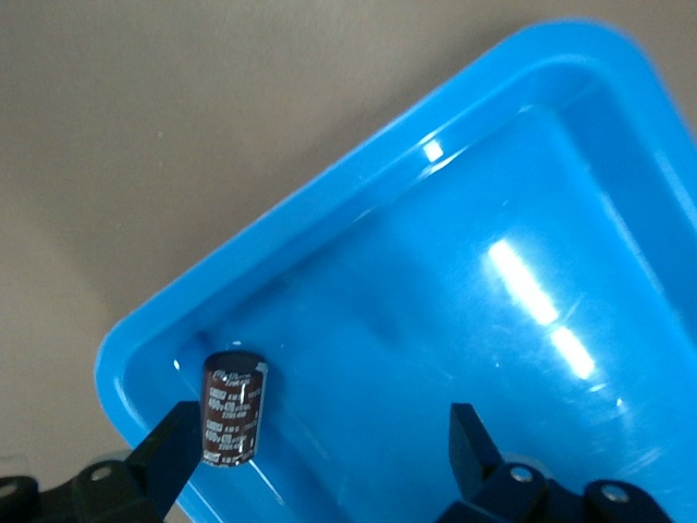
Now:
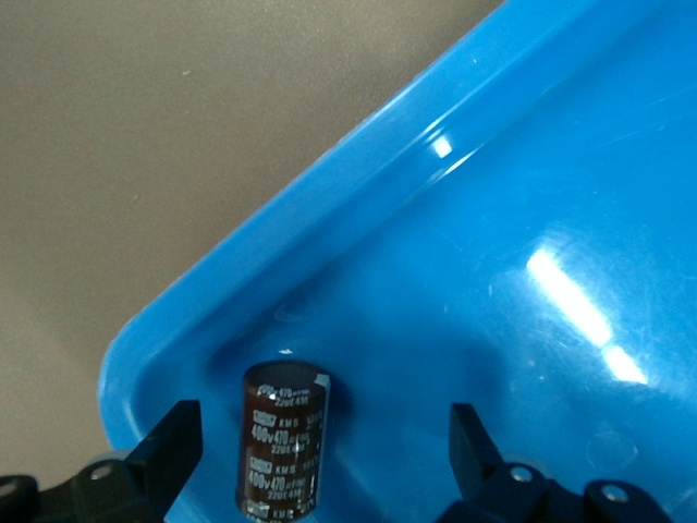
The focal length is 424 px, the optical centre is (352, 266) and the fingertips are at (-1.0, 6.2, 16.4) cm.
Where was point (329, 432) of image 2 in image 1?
[265, 403]
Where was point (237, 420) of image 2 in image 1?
[198, 392]
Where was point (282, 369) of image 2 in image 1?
[233, 358]
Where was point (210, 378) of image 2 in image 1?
[179, 362]
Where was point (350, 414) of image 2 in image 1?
[283, 391]
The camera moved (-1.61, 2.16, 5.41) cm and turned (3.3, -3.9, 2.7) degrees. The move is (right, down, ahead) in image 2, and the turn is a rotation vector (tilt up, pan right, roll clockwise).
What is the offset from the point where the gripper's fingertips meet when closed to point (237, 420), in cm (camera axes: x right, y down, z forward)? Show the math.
Match in image 1: (198, 392)
Lens distortion: small
Without the rotation = (198, 392) rotated by (-3.3, 3.9, -2.7) degrees = (234, 422)
Shift in x = 234 - 237 = -3 px, too small to triangulate
Depth ≈ 15.7 cm
Right of the camera = (x - centre x) * depth / focal length = (237 - 352) * 15.7 / 424 = -4.3 cm
Down from the camera = (y - centre y) * depth / focal length = (420 - 266) * 15.7 / 424 = 5.7 cm
From the fingertips = (right, down, depth) - fingertips = (-4.3, 5.7, 15.7) - (-1.0, 6.2, 16.4) = (-3.3, -0.5, -0.7) cm
Between the fingers? maybe
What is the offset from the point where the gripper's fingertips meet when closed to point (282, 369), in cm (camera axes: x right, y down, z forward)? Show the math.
Match in image 1: (233, 358)
Lens distortion: small
Without the rotation = (233, 358) rotated by (-3.3, 3.9, -2.7) degrees = (267, 387)
Shift in y = 387 - 369 = 18 px
Pixels from centre = 387 - 266 = 121 px
Depth = (focal length * move down - pixels from centre * move ahead) / shift = (424 * 2.16 - 121 * 5.41) / 18 = (915.84 - 654.61) / 18 = 261.23 / 18 = 14.5 cm
Right of the camera = (x - centre x) * depth / focal length = (282 - 352) * 14.5 / 424 = -2.4 cm
Down from the camera = (y - centre y) * depth / focal length = (369 - 266) * 14.5 / 424 = 3.5 cm
From the fingertips = (right, down, depth) - fingertips = (-2.4, 3.5, 14.5) - (-1.0, 6.2, 16.4) = (-1.4, -2.7, -1.9) cm
Between the fingers? no
